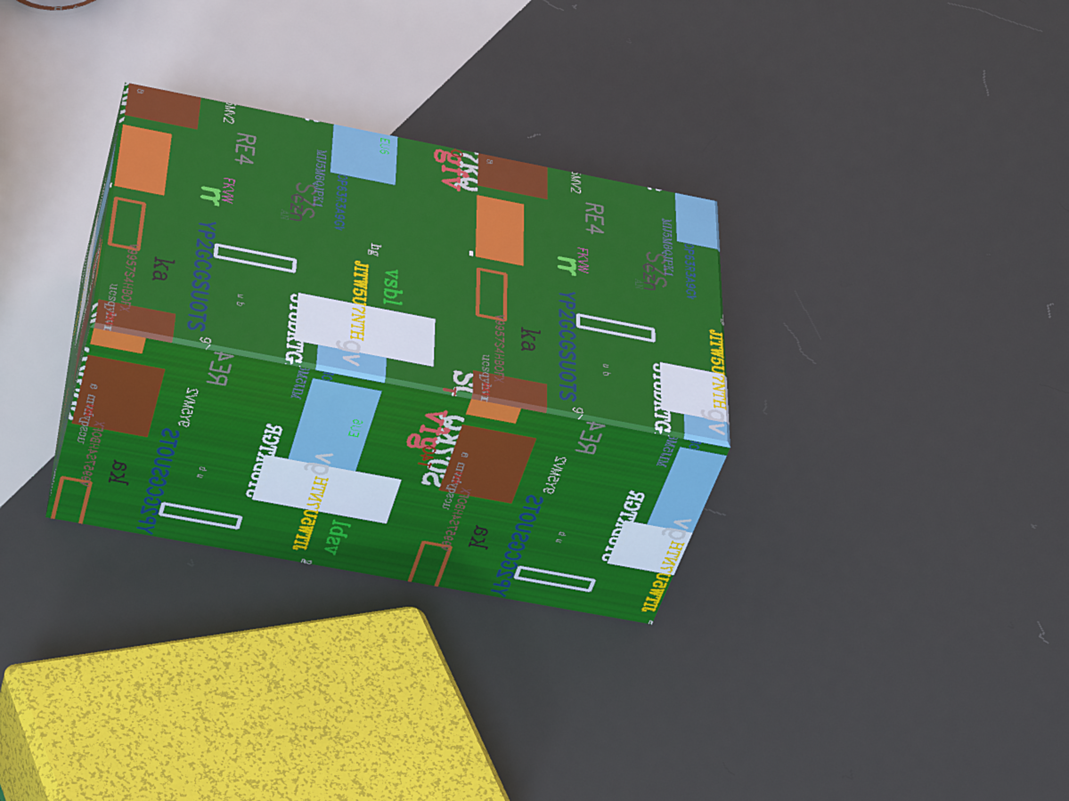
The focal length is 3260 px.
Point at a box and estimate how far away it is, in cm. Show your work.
Position in the image: (393, 359)
Edges: (368, 573), (443, 146)
Size in pixels = sqrt((443 - 368)^2 + (573 - 146)^2) = 434 px
Real size ≈ 9.5 cm
Depth = focal length * real size / size in pixels = 3260 * 9.5 / 434 = 71.4 cm
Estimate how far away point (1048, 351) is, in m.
0.813
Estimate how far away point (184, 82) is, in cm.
79.9
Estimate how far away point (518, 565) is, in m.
0.700
